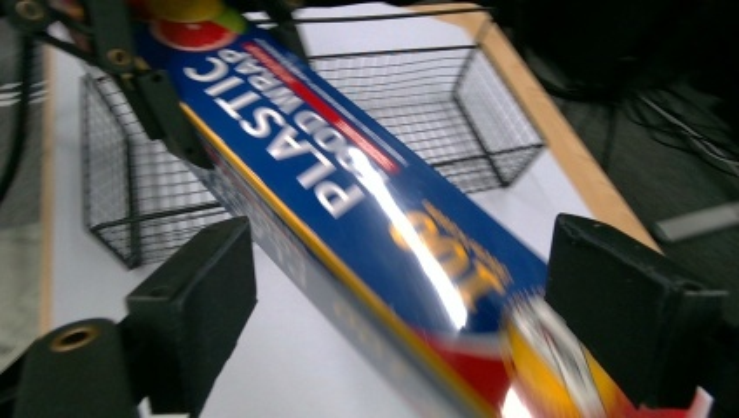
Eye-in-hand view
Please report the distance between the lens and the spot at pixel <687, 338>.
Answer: 6 cm
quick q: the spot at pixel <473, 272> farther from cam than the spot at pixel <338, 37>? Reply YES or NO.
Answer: NO
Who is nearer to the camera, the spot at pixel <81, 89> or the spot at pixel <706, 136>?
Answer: the spot at pixel <81, 89>
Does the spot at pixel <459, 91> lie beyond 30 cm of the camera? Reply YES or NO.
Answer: YES
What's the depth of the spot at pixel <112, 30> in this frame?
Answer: 12 cm
